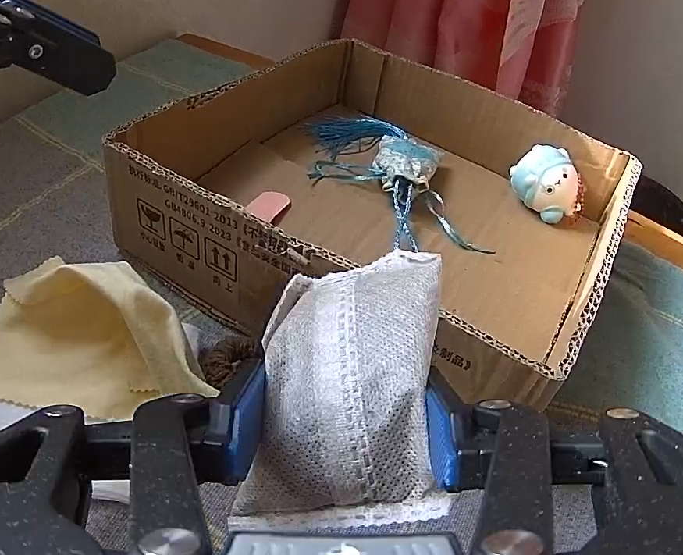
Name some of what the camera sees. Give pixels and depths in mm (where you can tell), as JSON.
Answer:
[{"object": "blue tasselled sachet", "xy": [406, 163], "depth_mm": 379}, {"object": "small blue-and-white plush toy", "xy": [546, 183], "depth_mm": 379}, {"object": "grey mesh pouch", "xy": [355, 370]}, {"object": "yellow cloth", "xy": [90, 339], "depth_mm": 259}, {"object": "open cardboard box", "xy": [589, 307], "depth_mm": 246}]

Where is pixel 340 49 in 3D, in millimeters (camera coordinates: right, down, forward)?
(-1, -183, 443)

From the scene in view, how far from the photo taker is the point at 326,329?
14.2 cm

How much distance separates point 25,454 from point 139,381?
0.183 meters

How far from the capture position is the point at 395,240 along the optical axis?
0.344 metres

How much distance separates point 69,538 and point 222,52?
55.7cm

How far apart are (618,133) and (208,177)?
104.9 cm

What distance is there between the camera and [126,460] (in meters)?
0.092

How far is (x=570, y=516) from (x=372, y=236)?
0.197 meters

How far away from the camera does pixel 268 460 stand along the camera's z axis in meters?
0.128

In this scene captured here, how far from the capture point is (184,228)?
0.922 feet

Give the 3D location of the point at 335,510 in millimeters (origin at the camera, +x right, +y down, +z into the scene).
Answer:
(-1, 53, 124)

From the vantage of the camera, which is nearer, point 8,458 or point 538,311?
point 8,458

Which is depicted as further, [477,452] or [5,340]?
[5,340]

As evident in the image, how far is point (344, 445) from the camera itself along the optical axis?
12.3cm

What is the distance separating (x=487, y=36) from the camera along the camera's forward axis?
80.1 cm

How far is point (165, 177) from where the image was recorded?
10.47 inches
